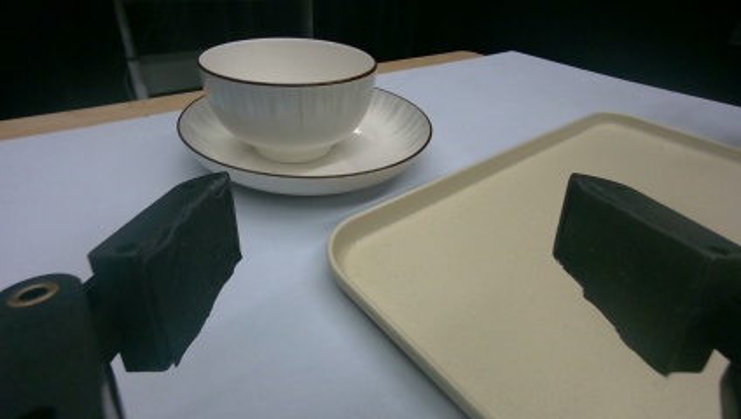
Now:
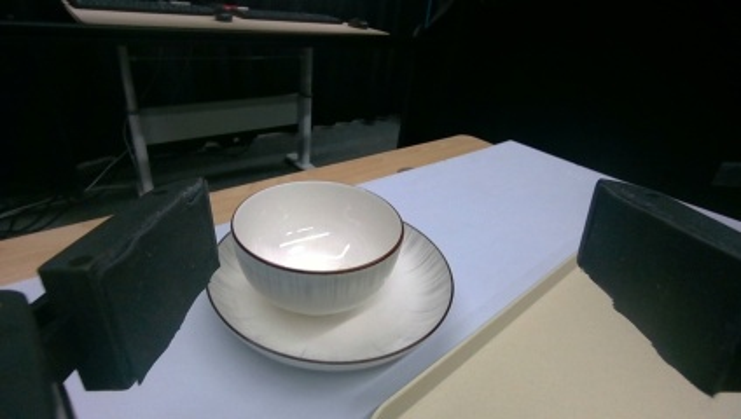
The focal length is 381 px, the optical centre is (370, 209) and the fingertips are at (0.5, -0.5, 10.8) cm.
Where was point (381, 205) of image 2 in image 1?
[356, 53]
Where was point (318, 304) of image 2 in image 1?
[286, 130]
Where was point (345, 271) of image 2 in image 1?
[309, 85]
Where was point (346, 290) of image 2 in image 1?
[313, 111]
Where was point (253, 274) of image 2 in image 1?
[218, 96]
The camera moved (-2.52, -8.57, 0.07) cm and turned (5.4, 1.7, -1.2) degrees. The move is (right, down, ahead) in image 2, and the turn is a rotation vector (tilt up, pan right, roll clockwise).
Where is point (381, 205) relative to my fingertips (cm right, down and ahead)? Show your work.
In image 1: (356, 53)
Lens distortion: small
Corrected for the turn = (356, 53) rotated by (-5.4, -1.7, 1.2) degrees = (348, 93)
Disparity in y = 93 - 205 = -112 px
Pixels from centre = 93 - 209 = -116 px
Depth = (focal length × move down - pixels from centre × move ahead) / disparity = (381 × (-8.57) - (-116) × 0.07) / (-112) = (-3265.17 - (-8.12)) / (-112) = -3257.05 / (-112) = 29.1 cm
Right of the camera = (x - centre x) × depth / focal length = (381 - 370) × 29.1 / 381 = 0.8 cm
Down from the camera = (y - centre y) × depth / focal length = (205 - 209) × 29.1 / 381 = -0.3 cm
Offset = (right, down, depth) - fingertips = (0.8, -0.3, 29.1) - (0.5, -0.5, 10.8) = (0.3, 0.2, 18.3) cm
Between the fingers? no
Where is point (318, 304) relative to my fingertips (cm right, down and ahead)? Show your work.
In image 1: (286, 130)
Lens distortion: small
Corrected for the turn = (286, 130) rotated by (-5.4, -1.7, 1.2) degrees = (277, 165)
Disparity in y = 165 - 304 = -139 px
Pixels from centre = 165 - 209 = -44 px
Depth = (focal length × move down - pixels from centre × move ahead) / disparity = (381 × (-8.57) - (-44) × 0.07) / (-139) = (-3265.17 - (-3.08)) / (-139) = -3262.09 / (-139) = 23.5 cm
Right of the camera = (x - centre x) × depth / focal length = (318 - 370) × 23.5 / 381 = -3.2 cm
Down from the camera = (y - centre y) × depth / focal length = (304 - 209) × 23.5 / 381 = 5.9 cm
Offset = (right, down, depth) - fingertips = (-3.2, 5.9, 23.5) - (0.5, -0.5, 10.8) = (-3.7, 6.4, 12.7) cm
Between the fingers? no
